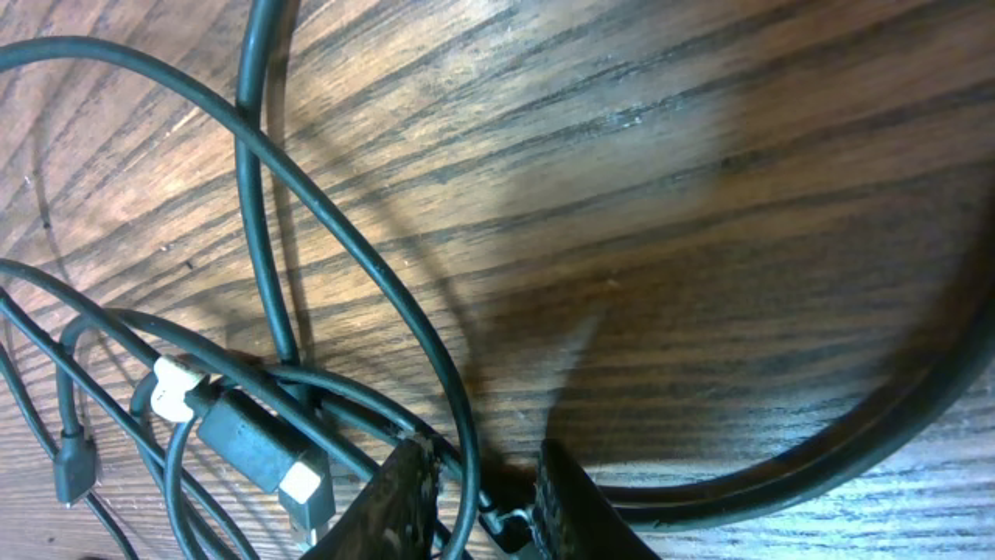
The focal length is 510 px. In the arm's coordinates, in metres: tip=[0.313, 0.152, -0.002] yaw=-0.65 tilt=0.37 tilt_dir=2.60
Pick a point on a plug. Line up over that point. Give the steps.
Plug: pixel (78, 461)
Going straight down, the gripper lands at: (491, 463)
Error right in the picture ≈ -0.160 m
Error up in the picture ≈ -0.065 m
Picture right, in the arm's axes = (cos(yaw), sin(yaw)) = (cos(-0.65), sin(-0.65)) = (0.796, -0.605)
Picture up, in the arm's axes = (-sin(yaw), cos(yaw)) = (0.605, 0.796)
Move = error right × picture right + error up × picture up = -0.160 × (0.796, -0.605) + (-0.065) × (0.605, 0.796) = (-0.167, 0.045) m
Goal = tip + move = (0.313, 0.152) + (-0.167, 0.045) = (0.146, 0.197) m
Length of the move = √((-0.167)² + 0.045²) = 0.173 m
Lined up before moving (within 0.02 m)? 0.173 ≥ 0.02, so no
